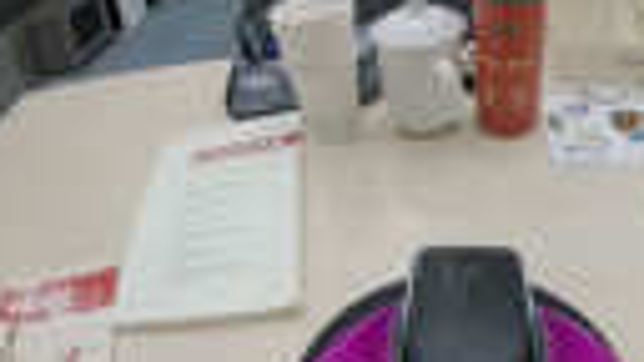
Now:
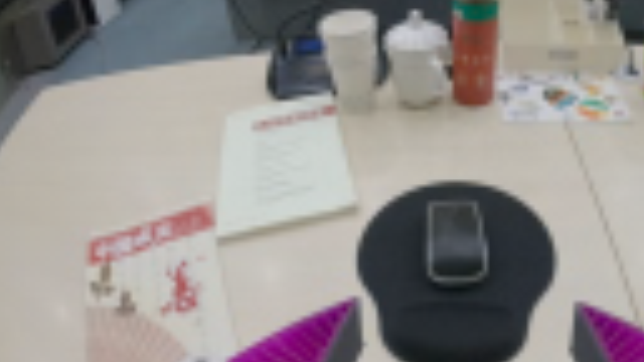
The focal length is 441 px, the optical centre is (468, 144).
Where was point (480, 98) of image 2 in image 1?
[518, 124]
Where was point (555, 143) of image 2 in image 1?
[635, 200]
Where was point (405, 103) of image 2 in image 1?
[402, 129]
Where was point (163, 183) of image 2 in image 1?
[81, 228]
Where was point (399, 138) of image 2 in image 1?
[387, 186]
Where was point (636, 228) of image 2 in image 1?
out of view
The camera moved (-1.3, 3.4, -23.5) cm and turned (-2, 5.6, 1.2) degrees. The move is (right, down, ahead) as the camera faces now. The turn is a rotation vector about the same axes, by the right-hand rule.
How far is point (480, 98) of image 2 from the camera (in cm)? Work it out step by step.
Same point in image 1: (518, 124)
Lens distortion: small
Corrected for the turn = (518, 124) rotated by (2, -5.6, -1.2) degrees = (474, 108)
Shift in y = 108 - 98 = 10 px
Pixels from centre = 108 - 144 = -36 px
Depth = (focal length × move down - pixels from centre × move ahead) / shift = (441 × 3.4 - (-36) × (-23.5)) / 10 = (1499.4 - 846) / 10 = 653.4 / 10 = 65.3 cm
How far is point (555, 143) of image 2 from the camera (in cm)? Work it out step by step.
Same point in image 1: (635, 200)
Lens distortion: too large to triangulate
Depth by eye ≈ 61.1 cm
